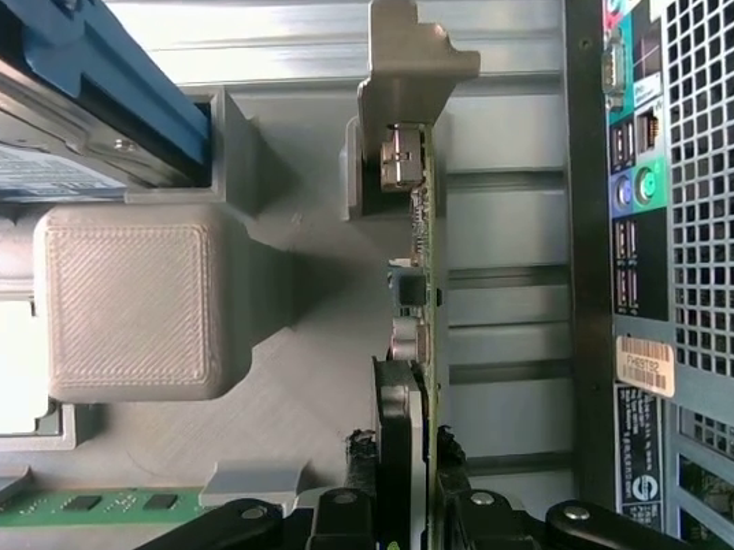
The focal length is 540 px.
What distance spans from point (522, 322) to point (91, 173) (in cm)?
16.8

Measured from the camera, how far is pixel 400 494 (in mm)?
132

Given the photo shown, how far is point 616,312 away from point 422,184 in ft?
0.362

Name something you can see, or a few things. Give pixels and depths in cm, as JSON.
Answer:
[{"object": "gpu", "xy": [418, 274], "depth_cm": 14.6}]

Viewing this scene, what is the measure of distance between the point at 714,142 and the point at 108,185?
18.4 centimetres

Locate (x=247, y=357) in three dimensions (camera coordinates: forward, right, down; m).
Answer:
(0.090, -0.020, 0.014)

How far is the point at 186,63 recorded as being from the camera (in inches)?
8.85

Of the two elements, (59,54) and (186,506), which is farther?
(186,506)

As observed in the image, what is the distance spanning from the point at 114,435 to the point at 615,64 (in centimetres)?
24.1

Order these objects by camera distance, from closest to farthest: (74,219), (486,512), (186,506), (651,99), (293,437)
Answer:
1. (74,219)
2. (486,512)
3. (651,99)
4. (186,506)
5. (293,437)

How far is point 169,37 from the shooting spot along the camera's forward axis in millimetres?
225

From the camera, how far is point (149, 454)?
218 mm

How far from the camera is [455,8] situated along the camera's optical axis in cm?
22.6

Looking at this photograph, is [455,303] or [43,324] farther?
[455,303]

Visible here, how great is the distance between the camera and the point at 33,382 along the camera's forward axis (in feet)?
0.660

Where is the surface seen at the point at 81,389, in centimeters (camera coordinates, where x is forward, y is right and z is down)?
(7.9, -4.2, 1.7)

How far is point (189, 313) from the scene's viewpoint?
7.8 centimetres

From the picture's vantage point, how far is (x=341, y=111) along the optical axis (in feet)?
0.733
